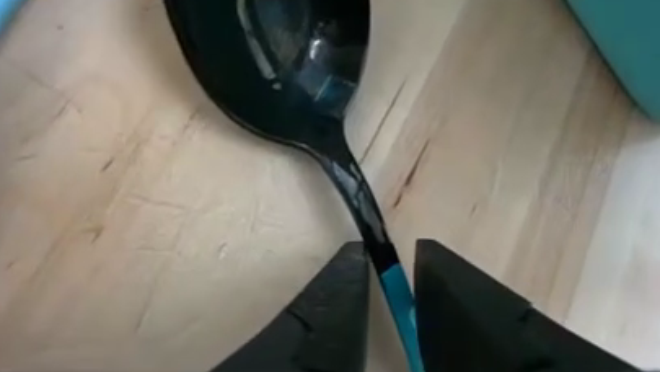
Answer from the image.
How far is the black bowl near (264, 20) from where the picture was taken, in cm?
9.2 cm
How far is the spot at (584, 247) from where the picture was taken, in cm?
14.6 cm
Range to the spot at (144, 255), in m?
0.089 m
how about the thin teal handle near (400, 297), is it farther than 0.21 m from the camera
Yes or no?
no
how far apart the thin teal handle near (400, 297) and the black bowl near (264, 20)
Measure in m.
0.058 m
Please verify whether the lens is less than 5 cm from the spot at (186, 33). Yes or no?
no
